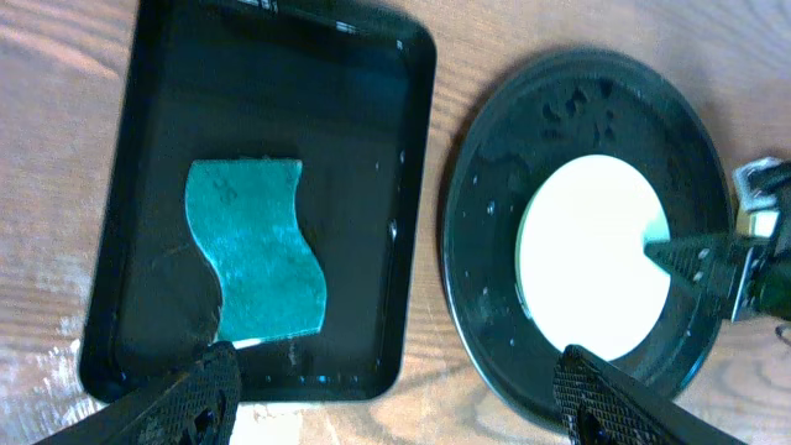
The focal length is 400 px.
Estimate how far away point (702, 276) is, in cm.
33.9
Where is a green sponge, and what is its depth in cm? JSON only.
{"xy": [240, 198], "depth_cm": 27.1}
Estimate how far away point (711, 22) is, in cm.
46.8
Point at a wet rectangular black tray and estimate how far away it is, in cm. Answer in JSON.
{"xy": [284, 79], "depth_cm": 28.7}
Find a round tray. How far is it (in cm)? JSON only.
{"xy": [586, 104], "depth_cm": 38.1}
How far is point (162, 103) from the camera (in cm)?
25.8
